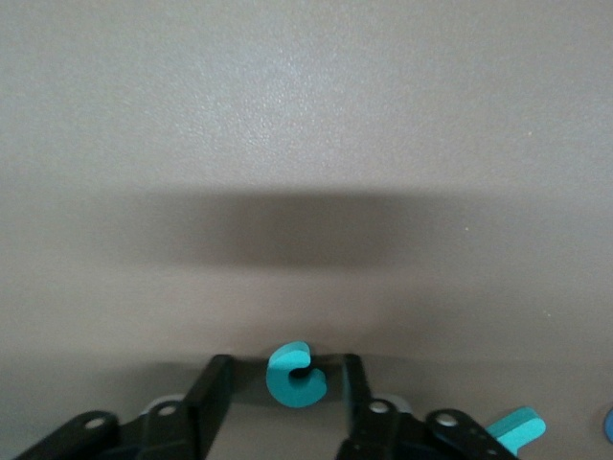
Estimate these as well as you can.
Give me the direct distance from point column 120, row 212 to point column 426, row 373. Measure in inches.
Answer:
Approximately 5.5 in.
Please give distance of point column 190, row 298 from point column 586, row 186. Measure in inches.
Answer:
Around 6.3 in, point to point.
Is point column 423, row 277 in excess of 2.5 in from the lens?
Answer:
yep
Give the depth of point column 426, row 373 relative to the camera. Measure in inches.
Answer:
I'd say 6.1 in.
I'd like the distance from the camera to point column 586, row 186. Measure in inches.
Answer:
About 5.6 in.
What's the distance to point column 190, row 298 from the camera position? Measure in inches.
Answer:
Somewhere near 5.8 in.
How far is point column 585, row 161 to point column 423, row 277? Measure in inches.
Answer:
Approximately 3.0 in.
